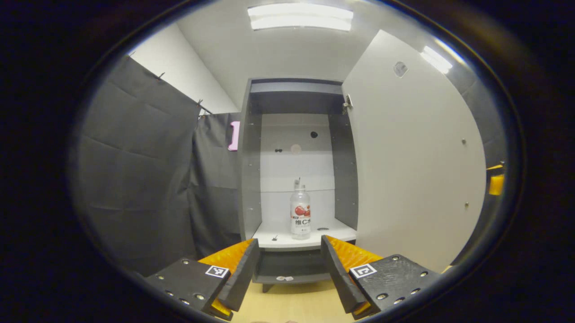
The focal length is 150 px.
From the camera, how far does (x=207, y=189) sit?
1.07 metres

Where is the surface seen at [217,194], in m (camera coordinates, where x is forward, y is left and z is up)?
(1.068, 0.576, -0.293)

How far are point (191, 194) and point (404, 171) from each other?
1367 mm

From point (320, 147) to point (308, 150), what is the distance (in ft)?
0.23

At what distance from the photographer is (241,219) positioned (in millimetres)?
375

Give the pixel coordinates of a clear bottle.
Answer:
(300, 215)

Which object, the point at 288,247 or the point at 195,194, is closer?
the point at 288,247

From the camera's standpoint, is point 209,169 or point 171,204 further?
point 209,169

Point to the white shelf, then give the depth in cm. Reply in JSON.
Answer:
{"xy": [278, 240], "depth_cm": 41.5}

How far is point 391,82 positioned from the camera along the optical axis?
210 mm

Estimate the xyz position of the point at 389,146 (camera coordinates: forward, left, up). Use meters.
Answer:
(0.267, -0.237, 0.047)

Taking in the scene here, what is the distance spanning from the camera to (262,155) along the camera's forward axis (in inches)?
28.23

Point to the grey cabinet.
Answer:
(251,161)

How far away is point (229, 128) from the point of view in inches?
55.31

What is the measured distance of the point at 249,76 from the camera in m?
2.51

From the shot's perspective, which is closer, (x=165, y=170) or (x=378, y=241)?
(x=378, y=241)

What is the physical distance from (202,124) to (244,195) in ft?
4.53

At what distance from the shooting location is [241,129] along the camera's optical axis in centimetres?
41.8

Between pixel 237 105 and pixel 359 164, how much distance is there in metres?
4.12

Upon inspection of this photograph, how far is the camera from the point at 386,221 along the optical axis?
0.26 m
